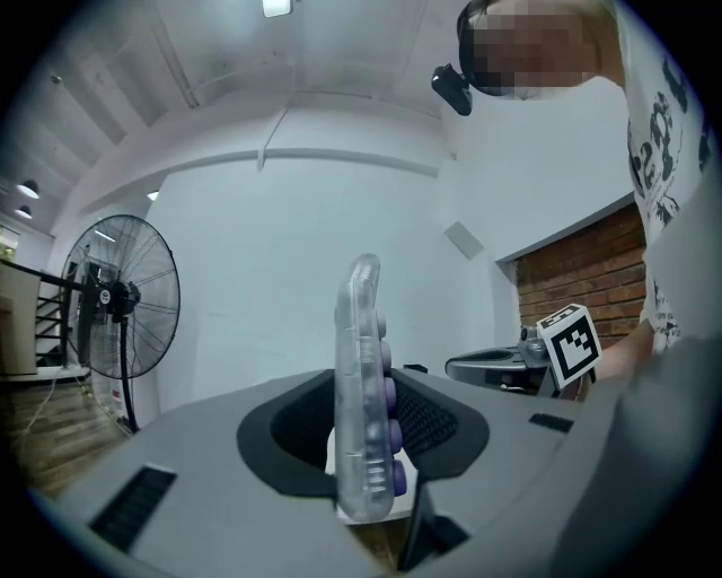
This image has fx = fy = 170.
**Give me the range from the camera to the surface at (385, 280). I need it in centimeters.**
Roughly 90.3 centimeters.

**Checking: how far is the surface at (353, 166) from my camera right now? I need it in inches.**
Roughly 41.0 inches.

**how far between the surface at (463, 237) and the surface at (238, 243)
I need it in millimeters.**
Roughly 1333 millimeters.

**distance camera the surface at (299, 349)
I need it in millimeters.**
Roughly 774 millimeters.

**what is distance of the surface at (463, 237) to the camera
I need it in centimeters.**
Roughly 93.8 centimeters.

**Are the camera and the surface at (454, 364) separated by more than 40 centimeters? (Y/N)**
N.

